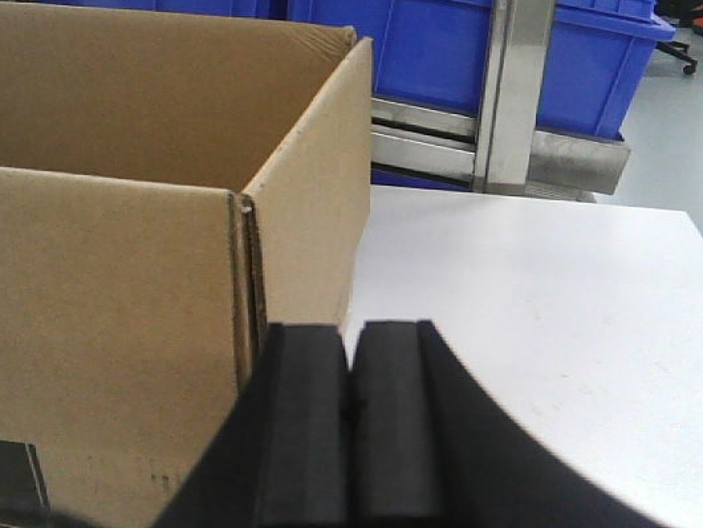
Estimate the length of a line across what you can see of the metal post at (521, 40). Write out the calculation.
True size: about 6.5 cm
Endpoints: (489, 36), (548, 44)
Apparent size = sqrt((548 - 489)^2 + (44 - 36)^2) = 60 px
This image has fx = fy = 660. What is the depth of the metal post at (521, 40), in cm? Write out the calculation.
Distance from the camera = focal length * true size / apparent size = 660 * 6.5 / 60 = 71.5 cm
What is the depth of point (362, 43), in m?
0.457
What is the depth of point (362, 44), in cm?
45.5
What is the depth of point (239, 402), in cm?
8.9
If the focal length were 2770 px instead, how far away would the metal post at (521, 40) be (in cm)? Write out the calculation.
Distance from the camera = focal length * true size / apparent size = 2770 * 6.5 / 60 = 300.1 cm
